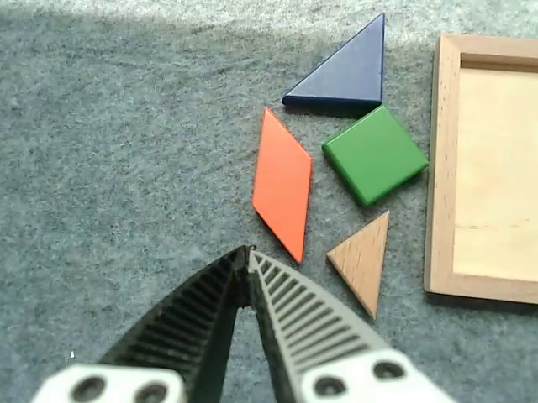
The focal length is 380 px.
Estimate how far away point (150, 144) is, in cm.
19.3
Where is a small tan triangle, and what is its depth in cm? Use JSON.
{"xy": [357, 258], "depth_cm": 16.8}
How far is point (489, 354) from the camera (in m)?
0.166
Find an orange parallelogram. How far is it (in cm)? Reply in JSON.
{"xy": [284, 164], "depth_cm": 17.5}
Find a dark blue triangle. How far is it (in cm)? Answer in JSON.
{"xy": [346, 83], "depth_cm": 18.1}
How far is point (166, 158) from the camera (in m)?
0.191
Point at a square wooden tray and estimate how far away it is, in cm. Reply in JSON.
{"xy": [482, 189], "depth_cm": 17.5}
